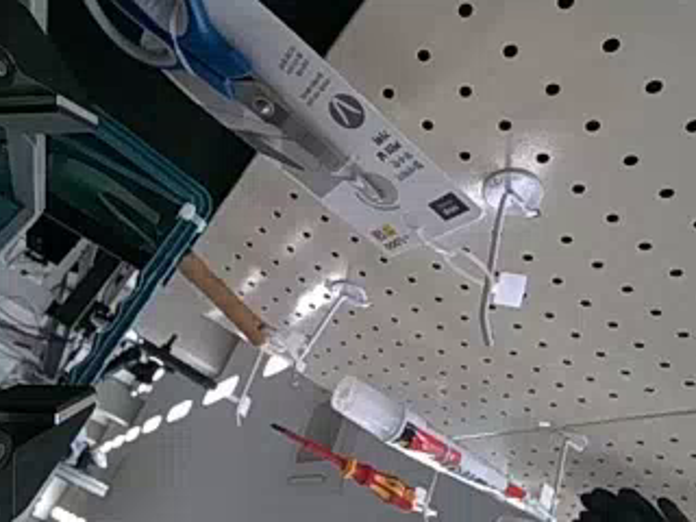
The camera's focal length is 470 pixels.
* **lens-to-point 416,29 distance:** 23.6 centimetres
* **true distance point 527,233 to point 401,94:** 12.4 centimetres
* **lens-to-point 401,94 distance:** 26.4 centimetres
* **point 527,233 range from camera:** 31.3 centimetres
* **point 331,48 depth value:** 25.3 centimetres
* **range to point 577,199:** 28.3 centimetres
* **point 592,286 z-depth:** 33.1 centimetres
